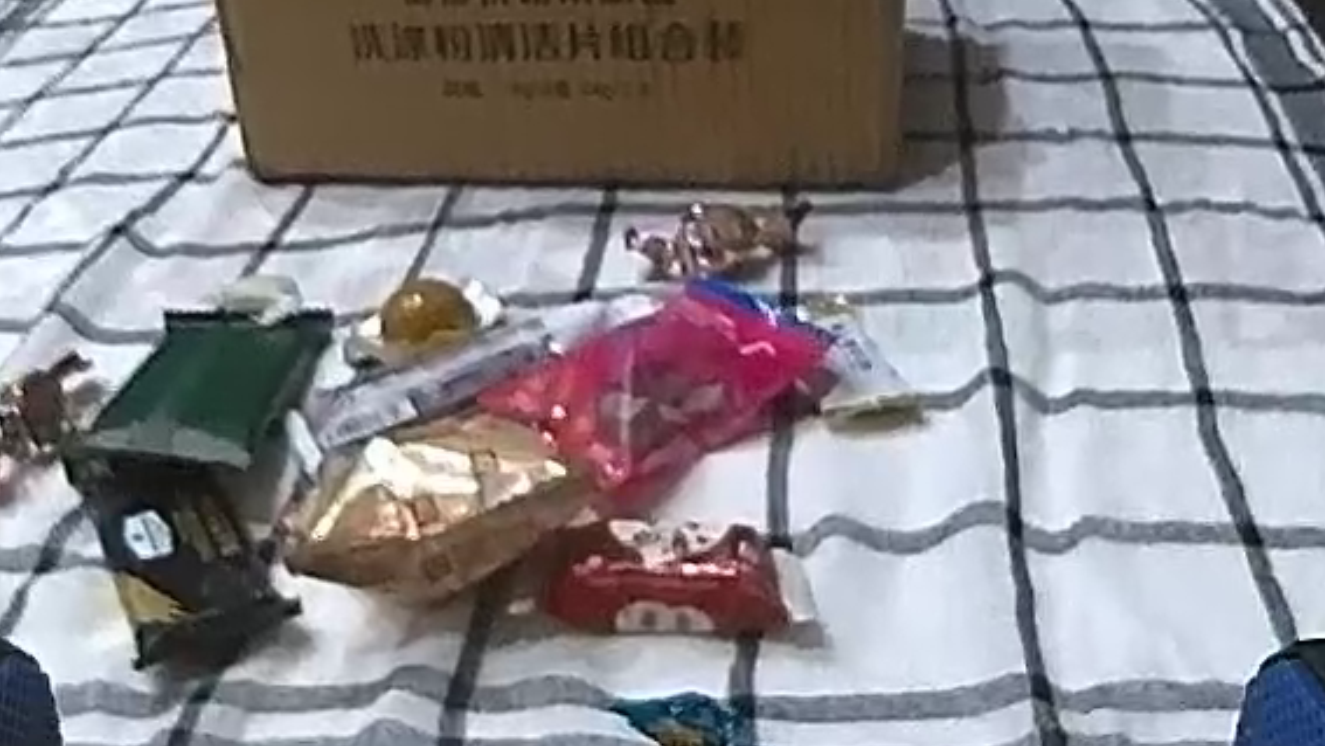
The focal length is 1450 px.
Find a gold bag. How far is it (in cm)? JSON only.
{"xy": [431, 503], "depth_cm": 30.0}
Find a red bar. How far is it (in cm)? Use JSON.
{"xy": [676, 578], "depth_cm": 30.0}
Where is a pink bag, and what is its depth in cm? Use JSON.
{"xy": [683, 370], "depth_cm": 36.5}
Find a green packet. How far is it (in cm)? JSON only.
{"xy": [227, 382], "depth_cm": 38.3}
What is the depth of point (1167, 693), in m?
0.28
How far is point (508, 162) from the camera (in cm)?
49.5
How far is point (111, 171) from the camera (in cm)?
54.5
